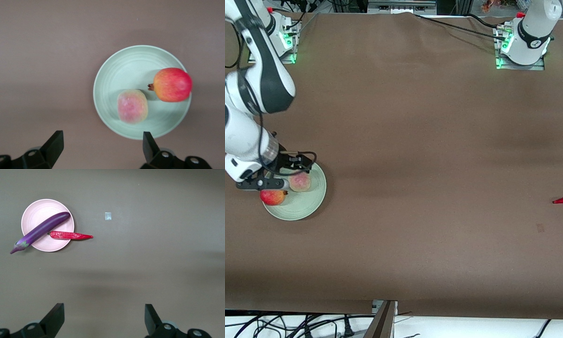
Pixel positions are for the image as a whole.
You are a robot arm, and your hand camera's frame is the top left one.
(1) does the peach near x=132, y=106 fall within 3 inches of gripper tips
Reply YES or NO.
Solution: NO
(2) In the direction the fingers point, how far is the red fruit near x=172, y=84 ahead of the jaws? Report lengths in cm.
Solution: 11.1 centimetres
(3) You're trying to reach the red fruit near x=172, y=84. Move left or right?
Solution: right
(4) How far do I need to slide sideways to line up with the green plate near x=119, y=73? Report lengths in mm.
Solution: right by 28 millimetres
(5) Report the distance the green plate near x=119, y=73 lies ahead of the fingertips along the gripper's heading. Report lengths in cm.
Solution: 18.5 centimetres
